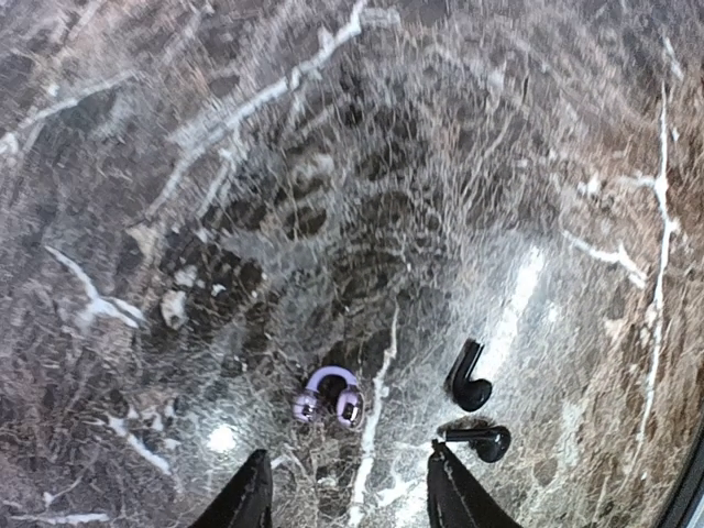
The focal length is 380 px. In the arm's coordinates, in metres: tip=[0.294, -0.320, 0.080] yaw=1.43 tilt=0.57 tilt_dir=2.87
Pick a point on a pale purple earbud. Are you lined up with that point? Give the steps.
Pale purple earbud: at (350, 408)
Where the gripper would land: (340, 417)
Offset right in the image ~ 0.004 m
Offset up in the image ~ 0.004 m
Image right, in the arm's axes = (cos(yaw), sin(yaw)) = (cos(1.43), sin(1.43)) = (0.140, 0.990)
Image up, in the arm's axes = (-sin(yaw), cos(yaw)) = (-0.990, 0.140)
Move = offset right * image right + offset up * image up = 0.004 * (0.140, 0.990) + 0.004 * (-0.990, 0.140) = (-0.003, 0.005) m
New position = tip + move = (0.294, -0.320) + (-0.003, 0.005) = (0.291, -0.315) m
Distance to move = sqrt((-0.003)**2 + 0.005**2) = 0.006 m
Lined up (within 0.02 m)? 0.006 < 0.02, so yes
